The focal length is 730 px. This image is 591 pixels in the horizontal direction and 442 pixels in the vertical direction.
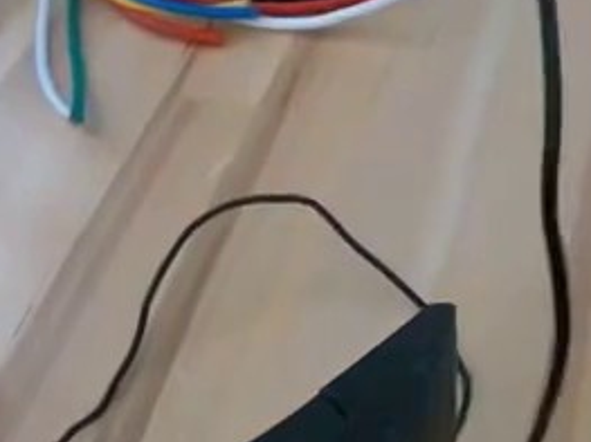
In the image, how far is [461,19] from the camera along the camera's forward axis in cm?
27.0

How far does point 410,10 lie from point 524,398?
0.166m

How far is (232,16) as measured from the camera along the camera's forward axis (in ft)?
1.008

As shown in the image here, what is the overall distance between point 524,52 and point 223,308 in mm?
135

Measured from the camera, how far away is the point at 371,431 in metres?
0.066

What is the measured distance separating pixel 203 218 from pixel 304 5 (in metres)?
0.102

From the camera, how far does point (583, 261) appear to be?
194 millimetres

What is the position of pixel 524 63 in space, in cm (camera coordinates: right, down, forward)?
(8.0, -5.6, 24.5)

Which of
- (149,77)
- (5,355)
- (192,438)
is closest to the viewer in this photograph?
(192,438)

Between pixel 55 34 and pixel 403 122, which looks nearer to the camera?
pixel 403 122

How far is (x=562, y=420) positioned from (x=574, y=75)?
12.1 centimetres

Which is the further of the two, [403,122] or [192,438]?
[403,122]

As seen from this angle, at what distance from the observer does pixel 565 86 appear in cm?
23.3

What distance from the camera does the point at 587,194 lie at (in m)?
0.206

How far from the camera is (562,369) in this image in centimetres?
17.9

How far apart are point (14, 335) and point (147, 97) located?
0.341 ft

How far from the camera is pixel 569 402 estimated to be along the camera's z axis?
0.173 m

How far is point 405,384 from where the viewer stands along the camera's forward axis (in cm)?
7.5

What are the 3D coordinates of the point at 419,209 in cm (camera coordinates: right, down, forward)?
(3.9, -0.4, 22.6)

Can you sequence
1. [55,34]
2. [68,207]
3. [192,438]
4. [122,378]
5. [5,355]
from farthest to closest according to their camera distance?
[55,34] > [68,207] > [5,355] > [122,378] > [192,438]

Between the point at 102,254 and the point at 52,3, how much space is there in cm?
16.1

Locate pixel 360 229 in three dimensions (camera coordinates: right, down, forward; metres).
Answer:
(0.021, 0.003, 0.229)

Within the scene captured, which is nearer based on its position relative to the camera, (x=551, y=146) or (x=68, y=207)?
(x=551, y=146)
